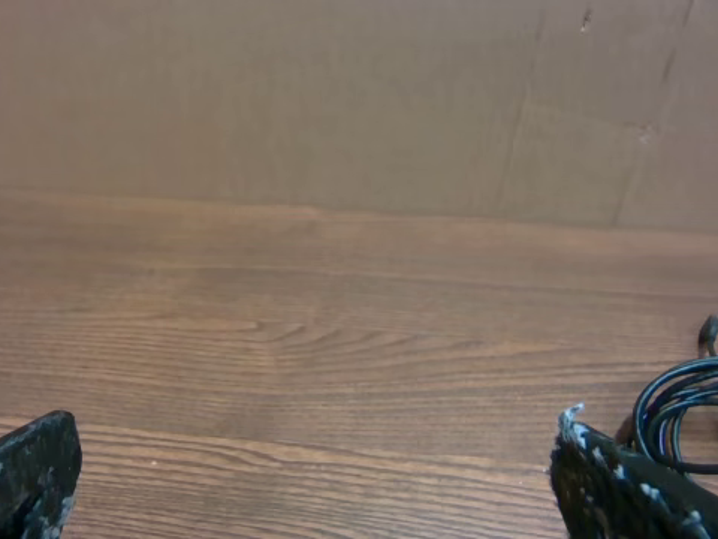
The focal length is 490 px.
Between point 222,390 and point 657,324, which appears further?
point 657,324

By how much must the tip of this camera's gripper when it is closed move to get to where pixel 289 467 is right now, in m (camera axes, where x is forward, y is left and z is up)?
(0.190, 0.033, -0.084)

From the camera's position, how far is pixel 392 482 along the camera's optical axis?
28.3 centimetres

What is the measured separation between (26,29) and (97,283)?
33.6 centimetres

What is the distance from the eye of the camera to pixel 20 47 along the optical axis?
1.775 ft

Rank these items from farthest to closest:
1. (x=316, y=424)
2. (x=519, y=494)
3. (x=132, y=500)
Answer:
(x=316, y=424) > (x=519, y=494) > (x=132, y=500)

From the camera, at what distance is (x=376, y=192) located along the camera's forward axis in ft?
2.031

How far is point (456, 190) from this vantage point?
616 mm

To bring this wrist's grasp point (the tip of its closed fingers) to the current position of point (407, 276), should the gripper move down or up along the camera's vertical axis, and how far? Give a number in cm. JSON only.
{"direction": "up", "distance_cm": 2.7}

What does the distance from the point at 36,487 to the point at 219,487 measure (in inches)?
8.37

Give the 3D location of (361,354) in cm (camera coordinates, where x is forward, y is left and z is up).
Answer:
(37.9, -0.1, -6.6)

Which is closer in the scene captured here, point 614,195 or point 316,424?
point 316,424

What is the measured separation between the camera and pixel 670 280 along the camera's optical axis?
50.8 cm

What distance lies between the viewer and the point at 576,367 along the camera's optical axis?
38.3 centimetres

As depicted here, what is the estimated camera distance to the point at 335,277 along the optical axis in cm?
47.6

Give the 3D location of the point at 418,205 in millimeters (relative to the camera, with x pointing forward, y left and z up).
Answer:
(626, -74, 81)

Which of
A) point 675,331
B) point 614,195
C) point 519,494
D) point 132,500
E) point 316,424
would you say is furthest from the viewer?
point 614,195

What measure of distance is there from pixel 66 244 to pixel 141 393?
0.264m

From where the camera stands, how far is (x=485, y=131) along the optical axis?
22.80 inches

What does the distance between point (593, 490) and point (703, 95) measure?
24.47 inches

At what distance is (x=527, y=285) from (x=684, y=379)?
0.175 meters

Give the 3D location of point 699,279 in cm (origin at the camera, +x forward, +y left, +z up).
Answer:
(51.4, -34.3, -1.0)

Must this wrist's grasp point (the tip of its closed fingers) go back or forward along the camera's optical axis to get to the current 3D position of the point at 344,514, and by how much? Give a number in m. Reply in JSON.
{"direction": "forward", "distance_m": 0.168}

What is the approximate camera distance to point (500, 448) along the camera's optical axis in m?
0.310

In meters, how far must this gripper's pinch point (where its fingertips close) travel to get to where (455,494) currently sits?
0.215

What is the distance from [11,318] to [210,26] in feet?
1.198

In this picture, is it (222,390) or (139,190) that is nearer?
(222,390)
